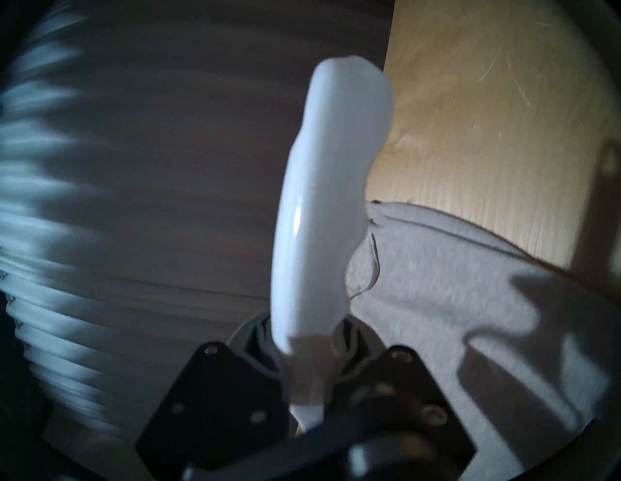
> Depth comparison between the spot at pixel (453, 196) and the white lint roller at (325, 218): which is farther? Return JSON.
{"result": "spot at pixel (453, 196)"}
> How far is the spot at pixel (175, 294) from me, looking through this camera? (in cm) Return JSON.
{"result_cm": 114.5}
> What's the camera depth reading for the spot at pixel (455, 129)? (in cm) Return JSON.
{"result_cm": 22.4}
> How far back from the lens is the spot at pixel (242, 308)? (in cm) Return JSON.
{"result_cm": 121.2}
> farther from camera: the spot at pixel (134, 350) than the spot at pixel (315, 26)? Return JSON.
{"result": true}
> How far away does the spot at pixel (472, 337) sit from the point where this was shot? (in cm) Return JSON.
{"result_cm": 16.9}
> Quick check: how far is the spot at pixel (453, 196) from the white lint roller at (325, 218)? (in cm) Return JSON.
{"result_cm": 21.1}
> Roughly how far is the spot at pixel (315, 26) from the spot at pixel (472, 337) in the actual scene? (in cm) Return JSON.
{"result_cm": 115.5}
